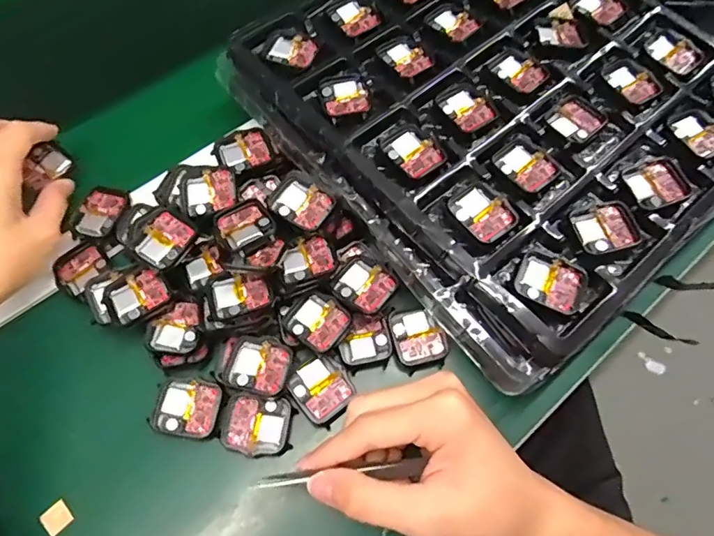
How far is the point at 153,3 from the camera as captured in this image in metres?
0.578

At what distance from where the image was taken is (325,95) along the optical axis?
380 mm

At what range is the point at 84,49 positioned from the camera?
566 mm

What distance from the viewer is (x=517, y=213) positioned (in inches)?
13.38

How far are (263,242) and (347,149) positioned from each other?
0.087 meters

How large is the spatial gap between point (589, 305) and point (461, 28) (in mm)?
247

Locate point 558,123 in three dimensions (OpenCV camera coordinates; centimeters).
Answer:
(15.1, -10.8, 37.7)

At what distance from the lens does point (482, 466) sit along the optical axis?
0.267 m

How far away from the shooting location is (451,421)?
0.265 m

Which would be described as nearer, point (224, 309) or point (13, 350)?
point (224, 309)

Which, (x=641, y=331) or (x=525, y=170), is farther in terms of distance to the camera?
(x=641, y=331)

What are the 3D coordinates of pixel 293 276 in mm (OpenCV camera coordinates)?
(-43, 6, 344)

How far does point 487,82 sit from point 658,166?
0.455 ft

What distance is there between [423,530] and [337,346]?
0.131 meters

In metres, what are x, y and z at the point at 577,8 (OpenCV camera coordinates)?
(0.190, -0.223, 0.432)

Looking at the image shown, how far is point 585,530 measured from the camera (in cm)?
29.0

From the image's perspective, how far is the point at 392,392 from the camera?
289mm

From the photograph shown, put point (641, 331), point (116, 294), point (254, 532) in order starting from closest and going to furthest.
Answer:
point (254, 532), point (116, 294), point (641, 331)

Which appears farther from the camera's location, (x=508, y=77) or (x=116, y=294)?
(x=508, y=77)

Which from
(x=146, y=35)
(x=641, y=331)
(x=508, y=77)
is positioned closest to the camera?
(x=508, y=77)

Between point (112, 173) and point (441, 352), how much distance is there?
0.336 metres

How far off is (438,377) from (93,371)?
1.025 feet

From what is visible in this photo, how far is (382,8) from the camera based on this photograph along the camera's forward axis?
16.67 inches
